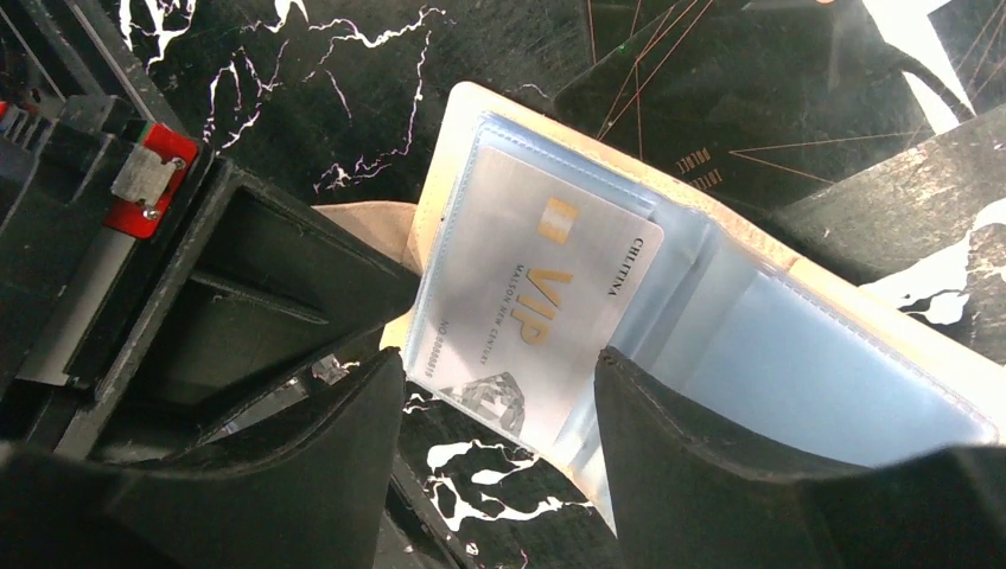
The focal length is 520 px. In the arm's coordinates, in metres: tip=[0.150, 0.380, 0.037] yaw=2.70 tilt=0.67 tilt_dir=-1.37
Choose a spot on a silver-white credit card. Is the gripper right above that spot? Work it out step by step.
Silver-white credit card: at (542, 260)
Where the gripper would land: (515, 337)
Error right in the picture: about 0.009 m
Error up in the picture: about 0.026 m
Picture right, in the arm's axes = (cos(yaw), sin(yaw)) = (cos(2.70), sin(2.70)) = (-0.904, 0.427)
Picture up, in the arm's axes = (-sin(yaw), cos(yaw)) = (-0.427, -0.904)
Move = error right * picture right + error up * picture up = 0.009 * (-0.904, 0.427) + 0.026 * (-0.427, -0.904) = (-0.019, -0.020) m
Goal = tip + move = (0.150, 0.380) + (-0.019, -0.020) = (0.131, 0.360) m
Length of the move = sqrt((-0.019)^2 + (-0.020)^2) = 0.028 m
Lined up (within 0.02 m)? 0.028 >= 0.02, so no
